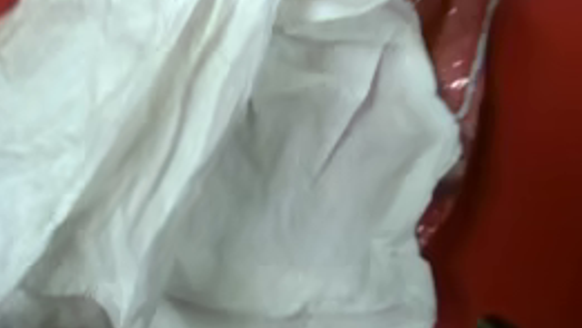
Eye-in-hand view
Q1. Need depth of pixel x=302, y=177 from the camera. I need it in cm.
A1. 10.4

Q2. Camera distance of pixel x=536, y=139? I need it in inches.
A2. 5.6

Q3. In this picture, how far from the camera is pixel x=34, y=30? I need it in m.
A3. 0.100

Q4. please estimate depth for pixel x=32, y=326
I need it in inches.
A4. 3.7

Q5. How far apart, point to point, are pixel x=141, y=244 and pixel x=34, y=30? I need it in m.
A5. 0.035

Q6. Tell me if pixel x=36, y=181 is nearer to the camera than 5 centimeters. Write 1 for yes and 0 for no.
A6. 0

